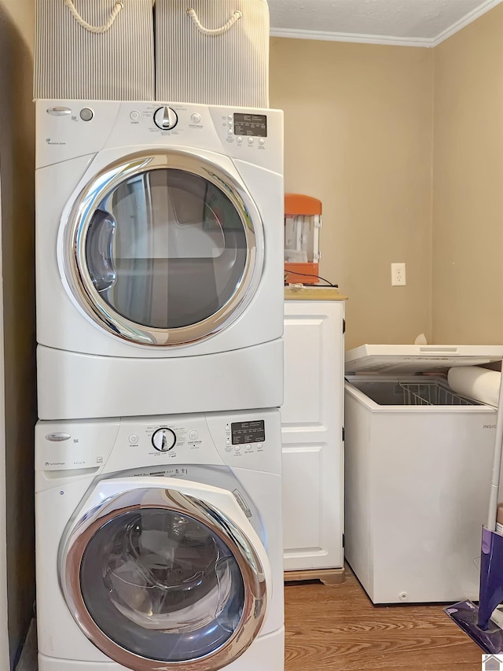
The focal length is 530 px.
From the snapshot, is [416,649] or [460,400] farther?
[460,400]

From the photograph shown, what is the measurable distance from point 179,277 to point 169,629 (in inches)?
37.2

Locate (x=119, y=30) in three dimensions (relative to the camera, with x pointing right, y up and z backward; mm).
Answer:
(-359, 827, -1434)

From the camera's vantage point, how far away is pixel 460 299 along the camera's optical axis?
8.07 ft

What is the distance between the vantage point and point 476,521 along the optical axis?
77.1 inches

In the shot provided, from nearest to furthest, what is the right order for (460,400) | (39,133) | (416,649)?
1. (39,133)
2. (416,649)
3. (460,400)

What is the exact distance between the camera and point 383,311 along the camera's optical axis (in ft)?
8.84

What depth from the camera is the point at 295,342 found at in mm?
2078

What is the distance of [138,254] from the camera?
1.39 metres

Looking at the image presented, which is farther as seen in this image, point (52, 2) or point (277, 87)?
point (277, 87)

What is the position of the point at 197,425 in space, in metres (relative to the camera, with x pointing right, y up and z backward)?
(-0.15, -0.24, -1.43)

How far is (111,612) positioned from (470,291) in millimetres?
1918

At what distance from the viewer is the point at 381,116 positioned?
262cm

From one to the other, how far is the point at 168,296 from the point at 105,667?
1.00m

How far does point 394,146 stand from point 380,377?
1.16m

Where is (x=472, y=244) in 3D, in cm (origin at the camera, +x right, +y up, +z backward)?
(99, 41, -236)

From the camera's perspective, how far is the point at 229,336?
1433 millimetres

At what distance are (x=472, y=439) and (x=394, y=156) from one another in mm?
1458

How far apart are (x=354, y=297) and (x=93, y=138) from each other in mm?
1638

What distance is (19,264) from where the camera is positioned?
5.14ft

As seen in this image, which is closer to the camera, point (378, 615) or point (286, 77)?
point (378, 615)

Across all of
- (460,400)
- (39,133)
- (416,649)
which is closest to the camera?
(39,133)

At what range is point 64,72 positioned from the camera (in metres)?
1.40
